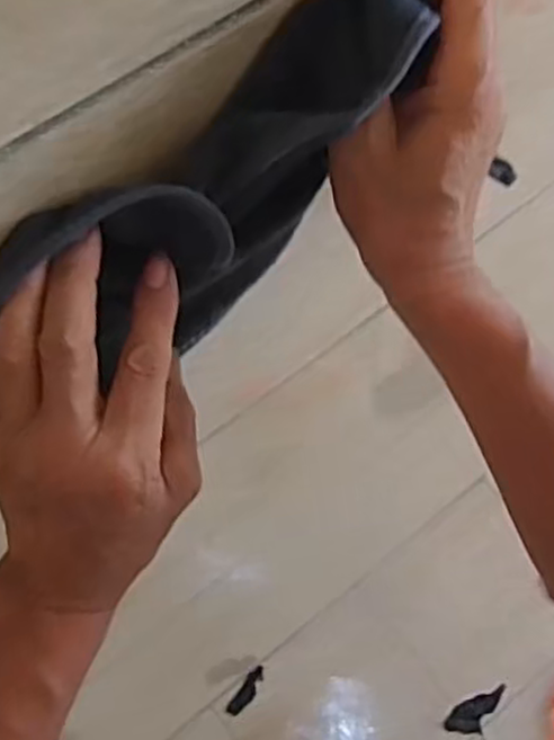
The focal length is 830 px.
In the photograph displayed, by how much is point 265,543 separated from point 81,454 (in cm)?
100.0

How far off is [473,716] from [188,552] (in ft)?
1.595

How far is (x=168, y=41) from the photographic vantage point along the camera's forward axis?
301mm

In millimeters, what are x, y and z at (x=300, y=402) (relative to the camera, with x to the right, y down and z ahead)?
(37, 53, 1307)

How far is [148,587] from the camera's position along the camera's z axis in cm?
123.2

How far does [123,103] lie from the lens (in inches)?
12.11

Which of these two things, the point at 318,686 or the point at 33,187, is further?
the point at 318,686

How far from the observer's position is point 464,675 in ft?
4.003

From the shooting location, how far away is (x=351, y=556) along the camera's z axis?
50.60 inches

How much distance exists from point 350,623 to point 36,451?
1.030 meters

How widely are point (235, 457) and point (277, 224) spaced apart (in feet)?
3.079

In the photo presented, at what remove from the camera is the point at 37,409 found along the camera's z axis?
1.041 ft

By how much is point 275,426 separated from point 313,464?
0.085m

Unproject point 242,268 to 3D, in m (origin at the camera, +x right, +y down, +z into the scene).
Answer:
(-0.015, -0.046, 0.383)

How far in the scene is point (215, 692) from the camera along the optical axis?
122.0cm

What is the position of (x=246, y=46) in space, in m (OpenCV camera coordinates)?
(-0.012, -0.123, 0.326)

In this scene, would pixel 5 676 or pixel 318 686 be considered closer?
pixel 5 676

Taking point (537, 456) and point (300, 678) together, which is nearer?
point (537, 456)

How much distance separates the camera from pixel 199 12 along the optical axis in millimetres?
302

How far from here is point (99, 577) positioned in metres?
0.337
